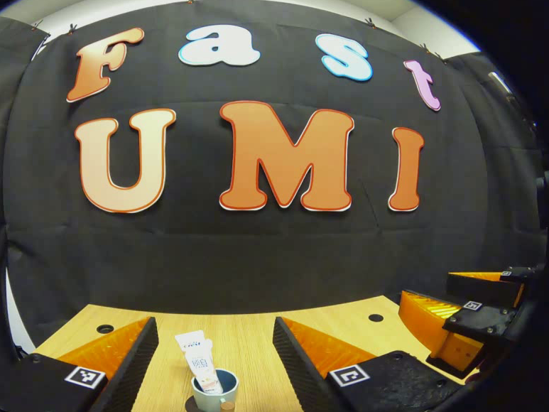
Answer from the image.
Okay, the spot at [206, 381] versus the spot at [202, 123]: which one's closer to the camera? spot at [206, 381]
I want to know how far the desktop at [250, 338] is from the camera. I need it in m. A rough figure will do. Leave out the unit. 0.52
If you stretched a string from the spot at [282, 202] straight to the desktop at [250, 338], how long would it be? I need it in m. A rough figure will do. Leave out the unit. 0.43
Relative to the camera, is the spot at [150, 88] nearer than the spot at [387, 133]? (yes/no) yes
